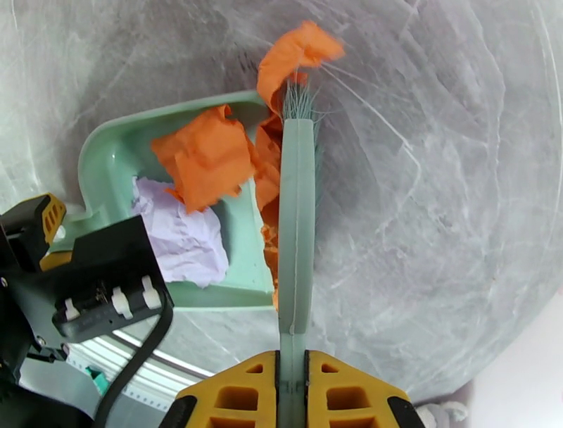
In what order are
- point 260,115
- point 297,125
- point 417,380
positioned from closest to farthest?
point 297,125
point 260,115
point 417,380

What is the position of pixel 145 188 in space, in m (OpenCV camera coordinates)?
(-0.095, -0.018, 0.179)

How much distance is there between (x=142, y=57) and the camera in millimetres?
150

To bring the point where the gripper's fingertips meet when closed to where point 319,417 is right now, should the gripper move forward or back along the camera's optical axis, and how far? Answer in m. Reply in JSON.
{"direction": "back", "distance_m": 0.033}

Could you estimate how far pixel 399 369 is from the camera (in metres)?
0.31

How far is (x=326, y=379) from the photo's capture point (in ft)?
0.23

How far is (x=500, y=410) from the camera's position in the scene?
1.036ft

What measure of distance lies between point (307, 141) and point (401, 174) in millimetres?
133

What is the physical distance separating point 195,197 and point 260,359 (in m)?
0.10

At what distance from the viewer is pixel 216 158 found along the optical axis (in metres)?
0.15

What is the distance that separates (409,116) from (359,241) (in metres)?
0.10

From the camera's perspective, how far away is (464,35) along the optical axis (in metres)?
0.15

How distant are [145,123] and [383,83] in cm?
15.3

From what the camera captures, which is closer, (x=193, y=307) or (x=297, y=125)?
(x=297, y=125)

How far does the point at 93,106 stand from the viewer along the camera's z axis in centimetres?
16.0

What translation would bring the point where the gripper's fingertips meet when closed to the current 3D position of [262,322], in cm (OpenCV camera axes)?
(-2.7, 4.7, 16.2)

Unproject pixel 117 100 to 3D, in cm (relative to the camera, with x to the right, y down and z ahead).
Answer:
(-11.5, -7.7, 16.1)

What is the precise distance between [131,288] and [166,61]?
0.13 metres

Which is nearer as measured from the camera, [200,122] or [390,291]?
[200,122]

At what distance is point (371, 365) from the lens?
29.7 centimetres

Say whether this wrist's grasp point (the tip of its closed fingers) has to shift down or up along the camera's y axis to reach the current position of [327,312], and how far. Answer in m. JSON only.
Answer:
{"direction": "down", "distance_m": 0.036}

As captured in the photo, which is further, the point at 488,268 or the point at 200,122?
the point at 488,268

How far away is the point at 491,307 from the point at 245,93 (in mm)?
341

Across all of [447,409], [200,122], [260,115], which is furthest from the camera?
[447,409]

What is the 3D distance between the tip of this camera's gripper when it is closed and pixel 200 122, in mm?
120

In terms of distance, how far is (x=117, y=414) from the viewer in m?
0.35

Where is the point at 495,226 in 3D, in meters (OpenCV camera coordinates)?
(0.190, 0.010, 0.223)
